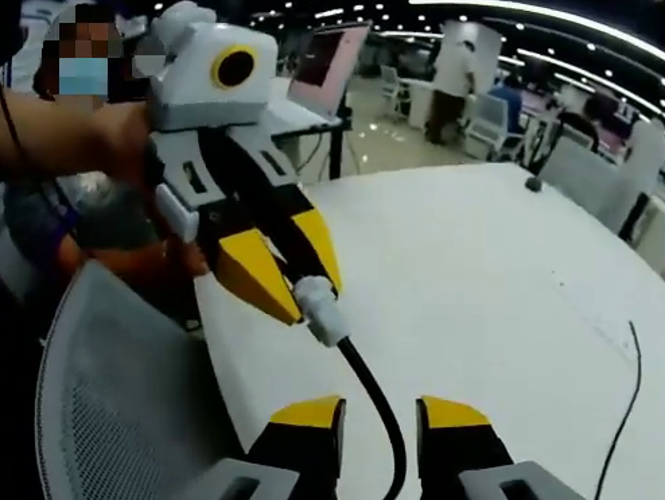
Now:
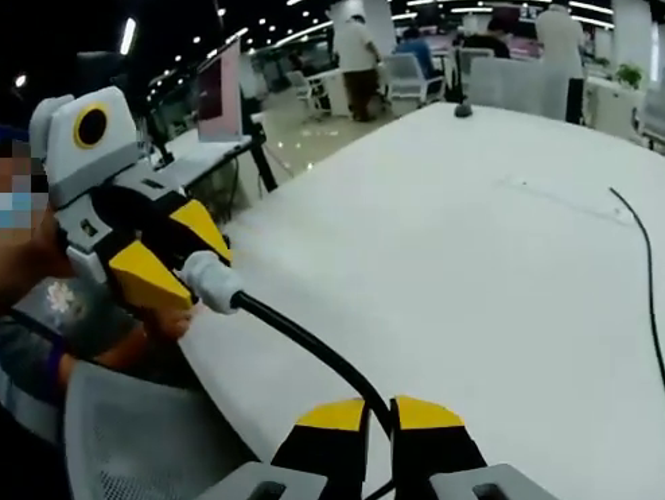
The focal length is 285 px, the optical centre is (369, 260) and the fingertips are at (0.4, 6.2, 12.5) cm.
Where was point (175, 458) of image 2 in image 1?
[155, 397]
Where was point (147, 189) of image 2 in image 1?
[267, 166]
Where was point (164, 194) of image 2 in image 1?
[285, 184]
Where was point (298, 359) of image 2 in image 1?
[302, 349]
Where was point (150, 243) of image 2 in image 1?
[267, 239]
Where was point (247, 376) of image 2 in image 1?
[253, 350]
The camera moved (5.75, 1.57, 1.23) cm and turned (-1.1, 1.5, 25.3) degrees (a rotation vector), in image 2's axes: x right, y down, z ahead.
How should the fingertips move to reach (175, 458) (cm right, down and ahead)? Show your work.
In image 1: (155, 397)
Lens distortion: too large to triangulate
Depth ≈ 17.9 cm
Right of the camera ≈ -19.1 cm
Down from the camera ≈ 19.5 cm
From the fingertips = (right, down, depth) - fingertips = (-19.1, 19.5, 17.9) - (0.4, 6.2, 12.5) = (-19.5, 13.3, 5.4) cm
If I closed now, would that point be between the fingertips? no
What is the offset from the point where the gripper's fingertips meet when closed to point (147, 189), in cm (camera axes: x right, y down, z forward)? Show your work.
In image 1: (267, 166)
Lens distortion: too large to triangulate
Depth ≈ 13.6 cm
Right of the camera ≈ -14.1 cm
Down from the camera ≈ -4.6 cm
From the fingertips = (right, down, depth) - fingertips = (-14.1, -4.6, 13.6) - (0.4, 6.2, 12.5) = (-14.5, -10.8, 1.1) cm
If I closed now, would that point be between the fingertips? no
